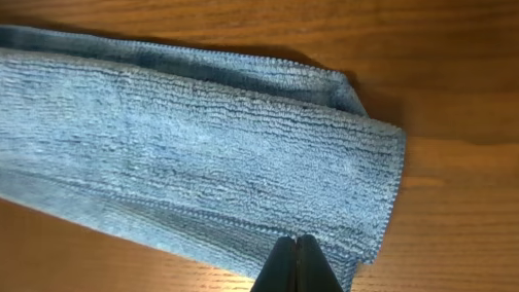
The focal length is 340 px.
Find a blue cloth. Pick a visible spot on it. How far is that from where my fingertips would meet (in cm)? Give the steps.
Where the fingertips would meet: pixel (290, 260), depth ~ 9.5 cm
Blue cloth: pixel (202, 151), depth ~ 18.1 cm
Ahead = object depth - fingertip depth = 18.1 - 9.5 = 8.6 cm
Right of the fingertips ~ -4.8 cm
Down from the fingertips ~ -2.8 cm
Distance = sqrt(ahead**2 + right**2 + down**2) = sqrt(8.6**2 + (-4.8)**2 + (-2.8)**2) = 10.2 cm
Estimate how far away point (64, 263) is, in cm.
22.3
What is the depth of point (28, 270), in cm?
23.0
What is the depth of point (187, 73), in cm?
19.2
